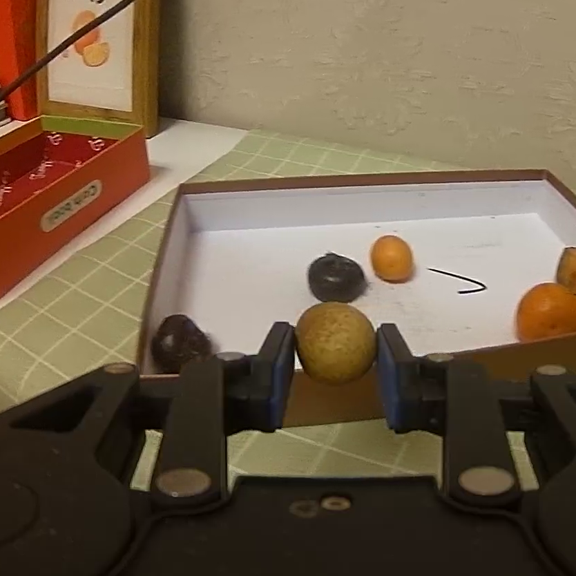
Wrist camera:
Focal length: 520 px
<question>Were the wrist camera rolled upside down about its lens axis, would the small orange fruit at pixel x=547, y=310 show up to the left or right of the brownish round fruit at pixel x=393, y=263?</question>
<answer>Left</answer>
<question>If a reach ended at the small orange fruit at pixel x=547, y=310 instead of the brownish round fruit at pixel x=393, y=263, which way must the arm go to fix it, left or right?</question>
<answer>Left</answer>
